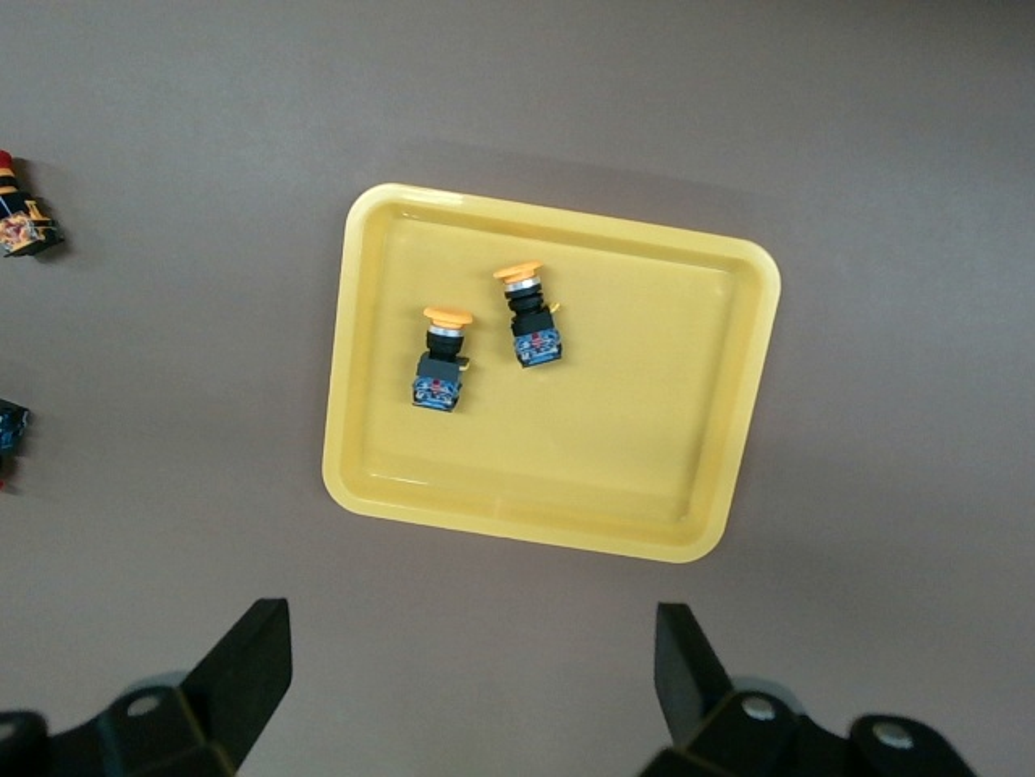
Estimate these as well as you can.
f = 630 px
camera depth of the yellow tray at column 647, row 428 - 52.6 centimeters
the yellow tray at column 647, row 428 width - 33.5 centimeters
